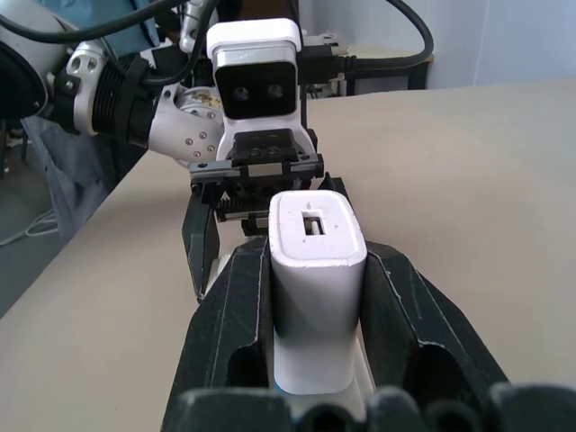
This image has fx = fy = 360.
<question>Check which of point (274, 276) and point (61, 80) is farther from the camera.</question>
<answer>Point (61, 80).</answer>
<question>Check which of point (224, 76) and point (112, 65) is farther from the camera.</question>
<answer>Point (112, 65).</answer>
<question>Given 10cm, is point (255, 265) nearer the camera than that?</question>
<answer>Yes.</answer>
<question>For this image, determine the depth of point (282, 229).</question>
<answer>8.8cm.</answer>
